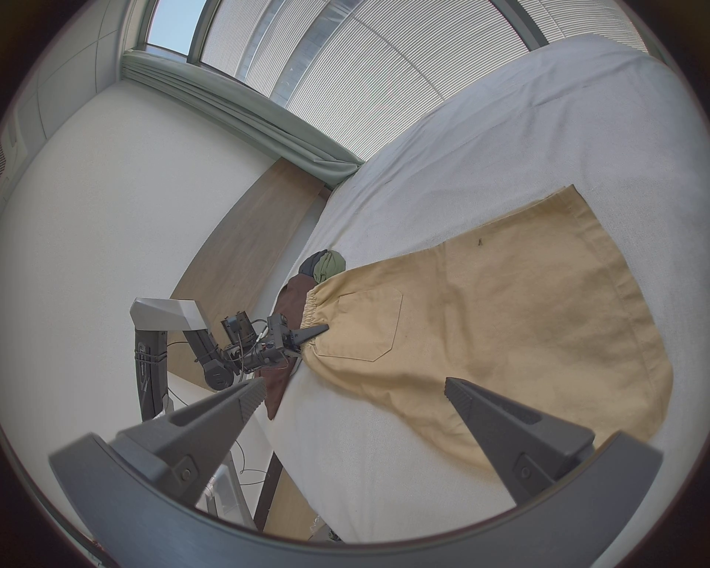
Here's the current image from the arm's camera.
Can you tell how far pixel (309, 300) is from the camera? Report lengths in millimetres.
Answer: About 406 millimetres.
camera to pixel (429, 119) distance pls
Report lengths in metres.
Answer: About 0.649 metres.
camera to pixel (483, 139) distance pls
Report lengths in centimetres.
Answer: About 30.3 centimetres.
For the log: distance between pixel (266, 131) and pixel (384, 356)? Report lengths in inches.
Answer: About 56.4 inches.
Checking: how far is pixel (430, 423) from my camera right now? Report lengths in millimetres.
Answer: About 156 millimetres.
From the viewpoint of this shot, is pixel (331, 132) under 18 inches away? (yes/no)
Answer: No.
